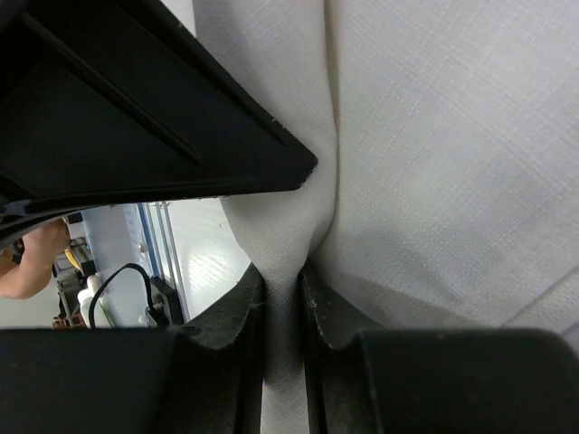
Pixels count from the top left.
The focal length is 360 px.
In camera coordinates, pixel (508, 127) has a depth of 3.1in.
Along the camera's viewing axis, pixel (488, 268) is 3.5in out.
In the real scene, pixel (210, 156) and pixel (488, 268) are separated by 3.1in, point to point.
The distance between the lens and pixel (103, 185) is 3.6in.
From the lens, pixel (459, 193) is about 3.6in away.
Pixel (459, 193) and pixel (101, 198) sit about 3.6in from each other.
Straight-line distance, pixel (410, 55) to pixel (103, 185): 3.4in.
